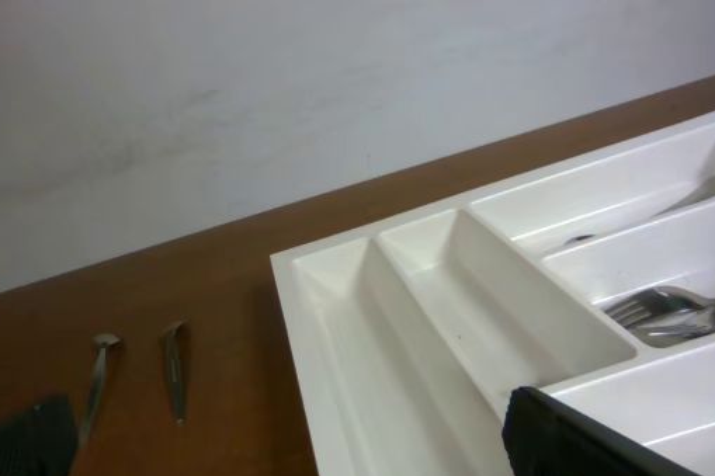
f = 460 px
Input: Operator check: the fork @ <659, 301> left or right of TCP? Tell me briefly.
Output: Should be right.
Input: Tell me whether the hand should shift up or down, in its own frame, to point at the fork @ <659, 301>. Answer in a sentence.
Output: Go down.
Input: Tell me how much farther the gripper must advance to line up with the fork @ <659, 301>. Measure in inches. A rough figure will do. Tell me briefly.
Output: 7 inches forward.
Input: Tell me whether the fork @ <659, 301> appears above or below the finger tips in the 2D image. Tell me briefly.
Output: In the 2D image, the fork @ <659, 301> is above the finger tips.
